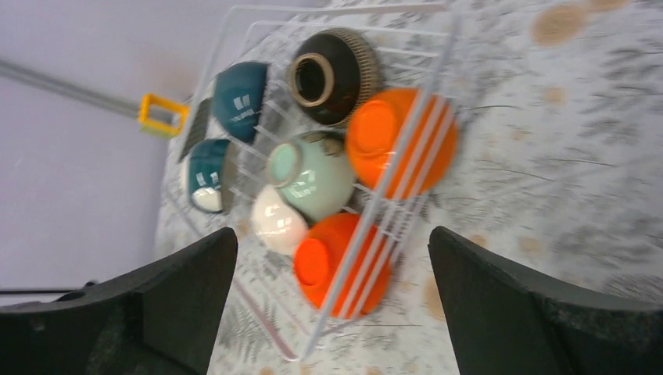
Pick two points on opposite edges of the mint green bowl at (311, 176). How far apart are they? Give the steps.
True span ≈ 9.7 cm
Edge pixels: (295, 137), (330, 214)
Apparent span = √((330 - 295)² + (214 - 137)²) = 85 px
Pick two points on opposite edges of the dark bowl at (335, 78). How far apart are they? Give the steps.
True span ≈ 9.9 cm
Edge pixels: (302, 109), (365, 39)
Apparent span = √((365 - 302)² + (109 - 39)²) = 94 px
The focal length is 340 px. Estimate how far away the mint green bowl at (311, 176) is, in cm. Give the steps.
Depth = focal length × true span / apparent span = 340 × 9.7 / 85 = 38.8 cm
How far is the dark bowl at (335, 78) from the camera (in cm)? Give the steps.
Depth = focal length × true span / apparent span = 340 × 9.9 / 94 = 35.8 cm
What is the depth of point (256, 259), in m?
0.53
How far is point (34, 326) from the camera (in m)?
0.05
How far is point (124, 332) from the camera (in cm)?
7.0
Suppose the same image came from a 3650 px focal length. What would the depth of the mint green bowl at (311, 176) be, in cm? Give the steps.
Depth = focal length × true span / apparent span = 3650 × 9.7 / 85 = 416.5 cm
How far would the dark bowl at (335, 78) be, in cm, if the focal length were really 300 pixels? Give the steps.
Depth = focal length × true span / apparent span = 300 × 9.9 / 94 = 31.6 cm
